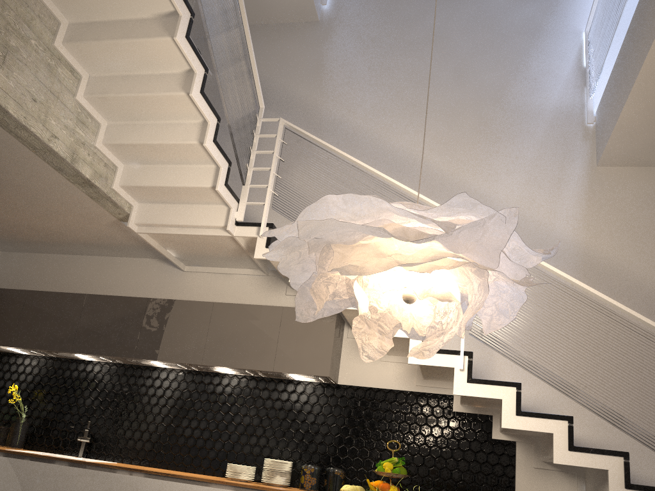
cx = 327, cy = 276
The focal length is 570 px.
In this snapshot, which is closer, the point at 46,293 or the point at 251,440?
the point at 251,440

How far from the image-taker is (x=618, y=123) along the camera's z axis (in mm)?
4206

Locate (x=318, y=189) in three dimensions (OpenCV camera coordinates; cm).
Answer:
(-7, -64, 417)

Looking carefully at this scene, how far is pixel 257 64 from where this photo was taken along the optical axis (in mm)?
5920

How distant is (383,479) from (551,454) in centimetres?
124

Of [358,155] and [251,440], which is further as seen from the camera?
[358,155]

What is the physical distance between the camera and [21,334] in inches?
195

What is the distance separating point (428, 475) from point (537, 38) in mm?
4077

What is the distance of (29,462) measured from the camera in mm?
4260

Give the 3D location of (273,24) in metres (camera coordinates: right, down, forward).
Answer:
(-0.58, -2.70, 6.06)

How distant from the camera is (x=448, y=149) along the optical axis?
202 inches

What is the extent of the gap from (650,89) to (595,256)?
131cm

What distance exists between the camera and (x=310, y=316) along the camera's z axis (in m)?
2.40

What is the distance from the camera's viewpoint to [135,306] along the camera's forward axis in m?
4.82

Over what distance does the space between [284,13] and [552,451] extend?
487 cm

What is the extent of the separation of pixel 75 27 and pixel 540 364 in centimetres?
356

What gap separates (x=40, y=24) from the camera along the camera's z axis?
133 inches

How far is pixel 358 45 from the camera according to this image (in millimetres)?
5741

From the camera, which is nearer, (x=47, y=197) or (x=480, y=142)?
(x=47, y=197)

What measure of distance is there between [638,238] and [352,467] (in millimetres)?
2891

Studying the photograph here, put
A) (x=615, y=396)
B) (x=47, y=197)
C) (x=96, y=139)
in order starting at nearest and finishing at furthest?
(x=615, y=396)
(x=96, y=139)
(x=47, y=197)

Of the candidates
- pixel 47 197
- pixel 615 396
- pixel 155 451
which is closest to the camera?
pixel 615 396

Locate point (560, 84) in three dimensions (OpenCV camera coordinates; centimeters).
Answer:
(210, -174, 512)
